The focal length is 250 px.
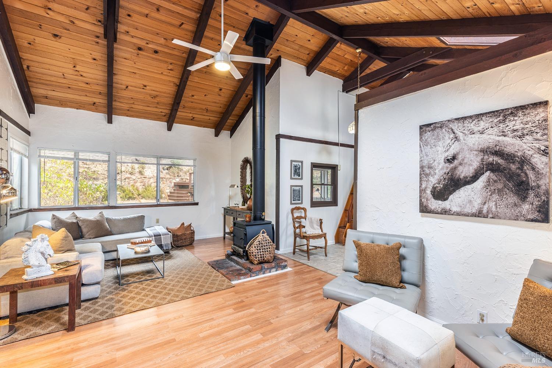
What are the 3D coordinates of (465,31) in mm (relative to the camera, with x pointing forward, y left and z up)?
(2746, -2119, 1711)

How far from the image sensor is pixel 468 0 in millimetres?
2369

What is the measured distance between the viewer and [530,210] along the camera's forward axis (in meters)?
1.87

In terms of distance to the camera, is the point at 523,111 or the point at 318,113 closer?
the point at 523,111

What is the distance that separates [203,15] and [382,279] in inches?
180

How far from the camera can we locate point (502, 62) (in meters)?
2.01

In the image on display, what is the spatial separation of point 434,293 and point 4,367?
12.4ft

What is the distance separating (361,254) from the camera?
2.55 metres

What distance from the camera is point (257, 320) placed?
8.59 feet

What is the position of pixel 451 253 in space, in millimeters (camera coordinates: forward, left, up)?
(2334, -1668, -663)

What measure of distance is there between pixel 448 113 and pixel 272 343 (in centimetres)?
272

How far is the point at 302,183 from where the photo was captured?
551cm

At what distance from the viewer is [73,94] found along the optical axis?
4.96 m

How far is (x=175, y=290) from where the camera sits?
3348 mm

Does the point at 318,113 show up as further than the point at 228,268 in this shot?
Yes

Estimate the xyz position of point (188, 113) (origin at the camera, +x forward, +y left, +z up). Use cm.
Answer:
(614, 218, 176)

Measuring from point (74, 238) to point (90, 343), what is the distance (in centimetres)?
314

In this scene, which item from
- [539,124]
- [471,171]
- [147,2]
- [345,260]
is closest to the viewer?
[539,124]

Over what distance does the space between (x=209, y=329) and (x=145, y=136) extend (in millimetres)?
5085

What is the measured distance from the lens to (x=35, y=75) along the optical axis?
14.6ft

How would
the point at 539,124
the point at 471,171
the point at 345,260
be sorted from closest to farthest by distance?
the point at 539,124
the point at 471,171
the point at 345,260

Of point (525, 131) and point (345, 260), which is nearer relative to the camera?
point (525, 131)

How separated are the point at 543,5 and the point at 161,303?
15.6 feet
